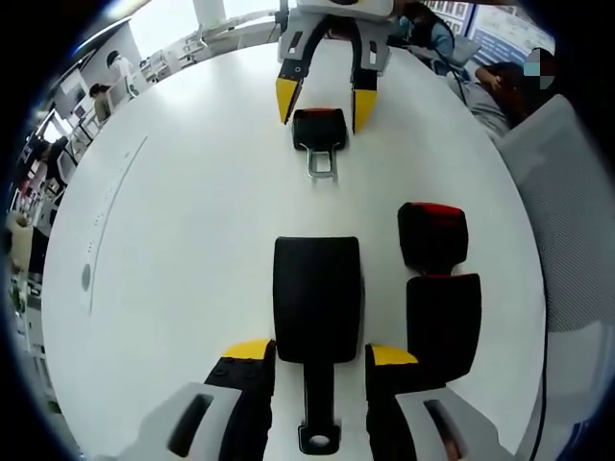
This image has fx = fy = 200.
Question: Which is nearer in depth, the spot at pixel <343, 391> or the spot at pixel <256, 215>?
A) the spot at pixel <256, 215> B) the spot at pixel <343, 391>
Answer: B

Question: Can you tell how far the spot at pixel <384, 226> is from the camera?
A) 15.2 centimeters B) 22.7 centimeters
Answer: A

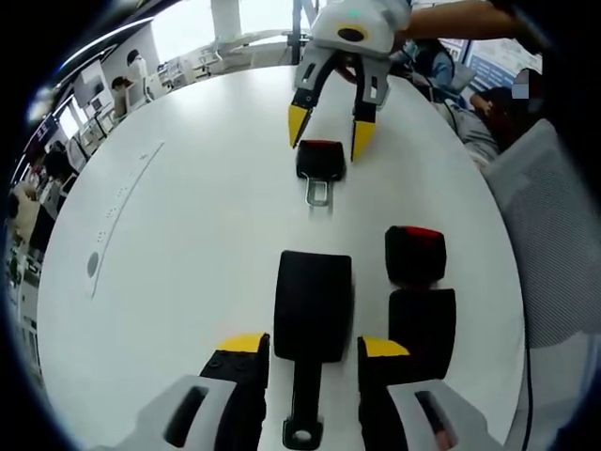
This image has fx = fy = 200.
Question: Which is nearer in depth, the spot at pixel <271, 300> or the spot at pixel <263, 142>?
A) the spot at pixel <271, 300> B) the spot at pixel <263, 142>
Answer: A

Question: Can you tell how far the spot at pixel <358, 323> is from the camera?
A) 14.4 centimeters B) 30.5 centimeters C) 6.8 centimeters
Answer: A

